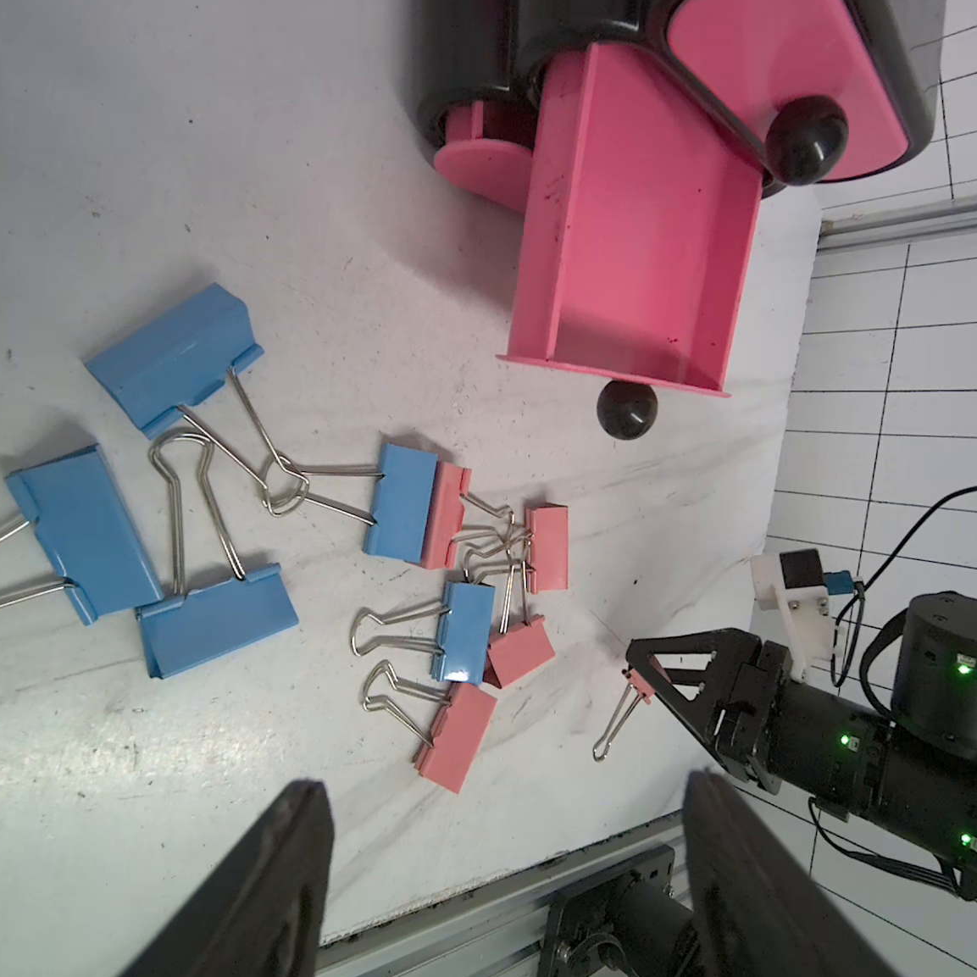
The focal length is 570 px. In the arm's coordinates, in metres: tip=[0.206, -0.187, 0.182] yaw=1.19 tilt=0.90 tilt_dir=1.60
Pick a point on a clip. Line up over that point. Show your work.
Clip: at (69, 502)
Spot straight below the gripper: (153, 591)
Gap right in the picture ≈ -0.020 m
Gap up in the picture ≈ 0.030 m
Picture right, in the arm's axes = (cos(yaw), sin(yaw)) = (cos(1.19), sin(1.19)) = (0.372, 0.928)
Picture up, in the arm's axes = (-sin(yaw), cos(yaw)) = (-0.928, 0.372)
Move = gap right × picture right + gap up × picture up = -0.020 × (0.372, 0.928) + 0.030 × (-0.928, 0.372) = (-0.035, -0.007) m
New position = tip + move = (0.206, -0.187) + (-0.035, -0.007) = (0.171, -0.194) m
Distance to move = √((-0.035)² + (-0.007)²) = 0.036 m
Lined up before the move (within 0.02 m)? 0.036 ≥ 0.02, so no
